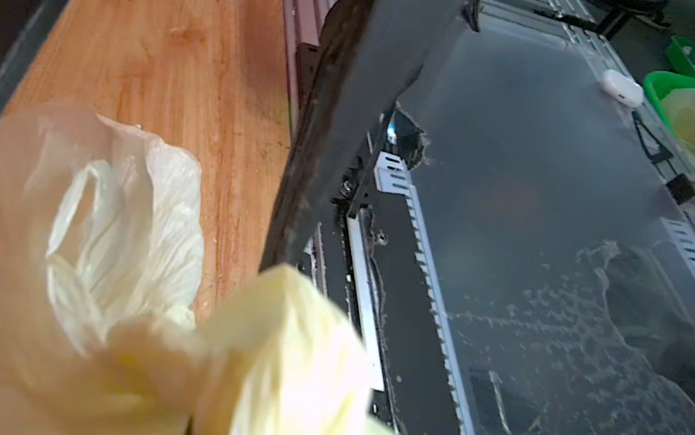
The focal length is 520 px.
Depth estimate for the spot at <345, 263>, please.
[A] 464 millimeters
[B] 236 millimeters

A

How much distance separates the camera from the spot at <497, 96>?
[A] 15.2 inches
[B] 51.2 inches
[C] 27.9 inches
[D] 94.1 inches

C

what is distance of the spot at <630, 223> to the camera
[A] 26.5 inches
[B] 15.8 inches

A

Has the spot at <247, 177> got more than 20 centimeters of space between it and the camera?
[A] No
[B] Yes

B

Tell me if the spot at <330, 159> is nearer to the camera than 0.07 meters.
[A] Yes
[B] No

B

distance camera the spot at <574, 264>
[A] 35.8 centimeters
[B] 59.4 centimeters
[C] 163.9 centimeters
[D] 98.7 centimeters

B

